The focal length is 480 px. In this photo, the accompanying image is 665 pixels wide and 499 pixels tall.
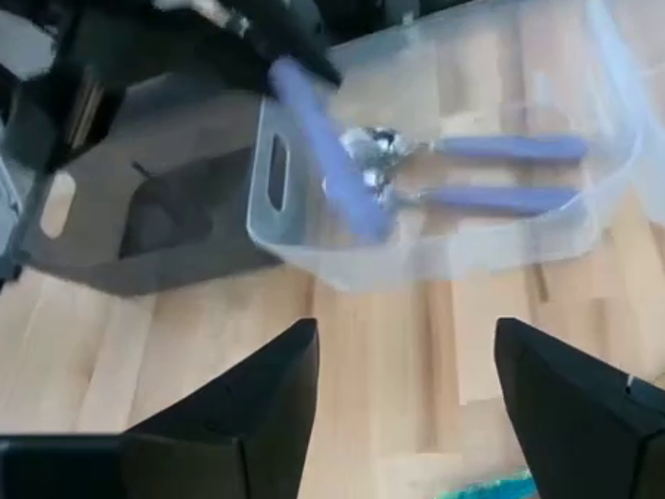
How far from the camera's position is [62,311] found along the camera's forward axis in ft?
1.36

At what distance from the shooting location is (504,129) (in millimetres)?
313

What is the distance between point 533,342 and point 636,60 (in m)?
0.30

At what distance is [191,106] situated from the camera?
1.426 ft

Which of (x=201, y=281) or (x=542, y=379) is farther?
(x=201, y=281)

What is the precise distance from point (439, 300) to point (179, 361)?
0.19 meters

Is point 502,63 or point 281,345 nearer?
point 281,345

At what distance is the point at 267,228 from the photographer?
27.5 cm

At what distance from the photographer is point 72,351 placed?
0.39 m

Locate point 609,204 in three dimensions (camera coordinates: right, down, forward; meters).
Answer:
(0.158, -0.026, 0.257)

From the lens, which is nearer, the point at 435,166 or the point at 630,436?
the point at 630,436

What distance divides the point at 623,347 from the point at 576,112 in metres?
0.15

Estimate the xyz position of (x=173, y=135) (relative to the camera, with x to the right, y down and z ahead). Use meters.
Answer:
(-0.140, -0.101, 0.434)

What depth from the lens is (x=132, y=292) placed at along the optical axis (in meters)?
0.38

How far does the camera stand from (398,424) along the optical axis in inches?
10.12

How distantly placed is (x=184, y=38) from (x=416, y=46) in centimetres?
25.5

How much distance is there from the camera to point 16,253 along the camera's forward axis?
13.34 inches
